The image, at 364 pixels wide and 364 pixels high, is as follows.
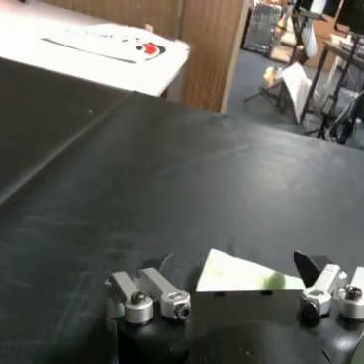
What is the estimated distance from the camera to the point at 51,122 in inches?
15.35

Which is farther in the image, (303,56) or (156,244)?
(303,56)

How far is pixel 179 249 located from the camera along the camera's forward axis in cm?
25.1

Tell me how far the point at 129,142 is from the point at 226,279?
0.21m

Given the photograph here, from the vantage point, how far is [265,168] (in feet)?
1.27

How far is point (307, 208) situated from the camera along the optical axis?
1.086 feet

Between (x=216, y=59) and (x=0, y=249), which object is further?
(x=216, y=59)

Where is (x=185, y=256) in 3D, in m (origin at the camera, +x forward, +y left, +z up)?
(0.246, -0.003, -0.056)

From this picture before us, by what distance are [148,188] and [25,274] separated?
13.1 cm

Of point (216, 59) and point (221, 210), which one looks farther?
point (216, 59)

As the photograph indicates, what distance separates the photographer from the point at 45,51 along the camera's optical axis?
0.64m

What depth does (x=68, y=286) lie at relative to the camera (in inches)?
8.25

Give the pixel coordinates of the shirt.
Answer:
[242,277]

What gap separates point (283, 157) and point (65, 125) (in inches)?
10.59

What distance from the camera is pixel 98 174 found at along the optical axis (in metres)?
0.32

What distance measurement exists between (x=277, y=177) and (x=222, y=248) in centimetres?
15.1

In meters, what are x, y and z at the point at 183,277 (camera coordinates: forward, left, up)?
(0.229, -0.002, -0.067)

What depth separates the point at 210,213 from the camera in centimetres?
29.6
